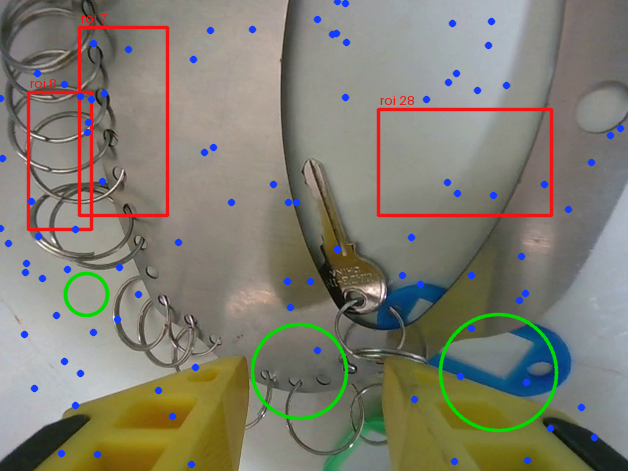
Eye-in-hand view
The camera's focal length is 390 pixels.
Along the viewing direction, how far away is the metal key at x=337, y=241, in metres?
0.096

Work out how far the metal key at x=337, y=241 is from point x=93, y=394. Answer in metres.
0.128

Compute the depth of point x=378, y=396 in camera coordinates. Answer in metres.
0.116

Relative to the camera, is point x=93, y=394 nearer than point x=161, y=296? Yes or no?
no

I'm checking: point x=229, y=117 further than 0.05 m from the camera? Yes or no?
yes

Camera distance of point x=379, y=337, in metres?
0.105

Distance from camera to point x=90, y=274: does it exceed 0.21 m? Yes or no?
no

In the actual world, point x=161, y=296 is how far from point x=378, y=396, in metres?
0.073

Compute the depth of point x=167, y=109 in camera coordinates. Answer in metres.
0.095

